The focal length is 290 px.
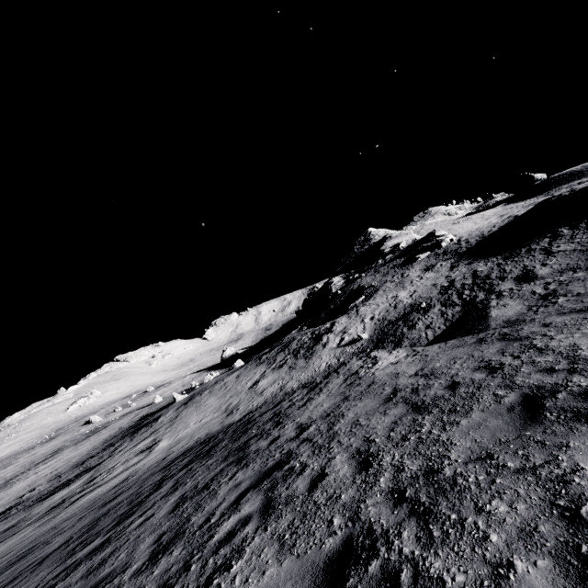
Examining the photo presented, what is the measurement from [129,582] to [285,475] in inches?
135

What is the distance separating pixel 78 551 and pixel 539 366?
1300cm

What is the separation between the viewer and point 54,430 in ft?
226

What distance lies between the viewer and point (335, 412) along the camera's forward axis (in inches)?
382

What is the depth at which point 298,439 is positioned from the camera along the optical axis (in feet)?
29.0

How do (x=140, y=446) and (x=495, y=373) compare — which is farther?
(x=140, y=446)

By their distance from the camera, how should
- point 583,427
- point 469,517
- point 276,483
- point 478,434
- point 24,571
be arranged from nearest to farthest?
point 469,517 < point 583,427 < point 478,434 < point 276,483 < point 24,571

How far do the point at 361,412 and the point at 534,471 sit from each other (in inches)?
203

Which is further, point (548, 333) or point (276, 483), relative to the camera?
point (548, 333)

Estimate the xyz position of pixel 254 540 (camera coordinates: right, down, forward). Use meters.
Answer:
(-0.66, 4.17, 4.97)

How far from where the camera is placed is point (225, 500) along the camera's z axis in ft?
23.1

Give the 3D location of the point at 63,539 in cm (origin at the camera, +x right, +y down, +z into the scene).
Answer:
(-799, 853, 1020)

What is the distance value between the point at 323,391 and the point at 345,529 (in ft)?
31.0

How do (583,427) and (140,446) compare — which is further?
(140,446)

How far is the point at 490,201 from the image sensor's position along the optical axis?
219ft

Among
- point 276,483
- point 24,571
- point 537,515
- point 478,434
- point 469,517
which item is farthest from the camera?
point 24,571

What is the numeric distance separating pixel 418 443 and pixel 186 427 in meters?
19.5

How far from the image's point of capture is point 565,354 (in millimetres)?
6301

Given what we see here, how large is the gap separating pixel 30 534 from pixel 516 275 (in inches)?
1087

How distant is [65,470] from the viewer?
25891mm

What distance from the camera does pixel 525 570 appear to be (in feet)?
8.79

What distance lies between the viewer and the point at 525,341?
27.0 ft

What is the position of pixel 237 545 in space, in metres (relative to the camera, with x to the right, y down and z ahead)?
(-0.97, 4.33, 5.07)
